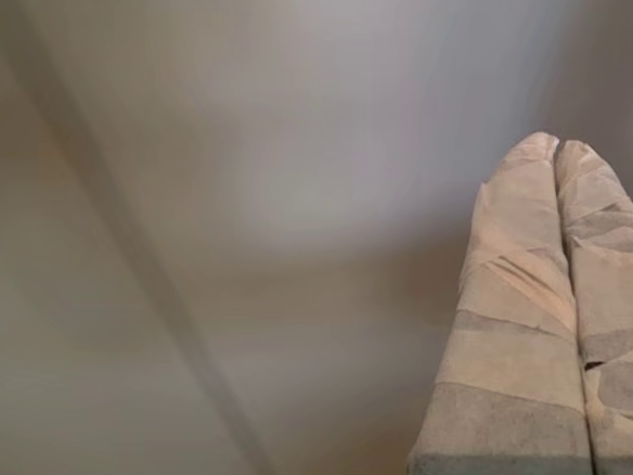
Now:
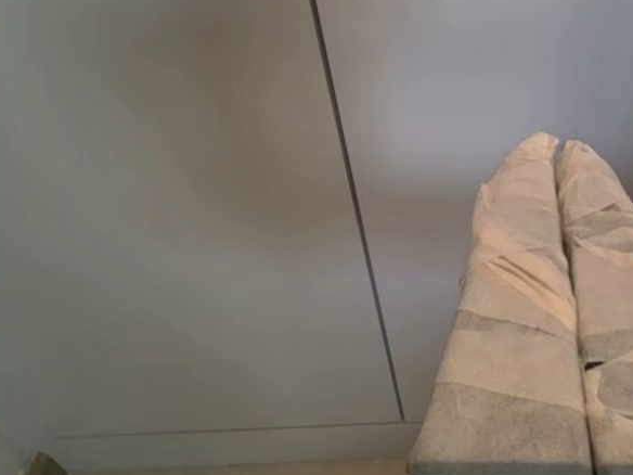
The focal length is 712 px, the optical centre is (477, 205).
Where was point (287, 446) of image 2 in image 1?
out of view
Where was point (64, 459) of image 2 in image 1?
out of view
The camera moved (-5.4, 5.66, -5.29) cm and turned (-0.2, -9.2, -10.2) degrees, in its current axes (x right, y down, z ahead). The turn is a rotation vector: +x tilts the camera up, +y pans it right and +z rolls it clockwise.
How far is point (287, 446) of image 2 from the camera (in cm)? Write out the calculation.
In image 1: out of view, so can't triangulate
Depth by eye ≈ 94.2 cm
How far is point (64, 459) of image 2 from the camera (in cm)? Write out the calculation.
In image 1: out of view, so can't triangulate
Depth by eye ≈ 90.1 cm
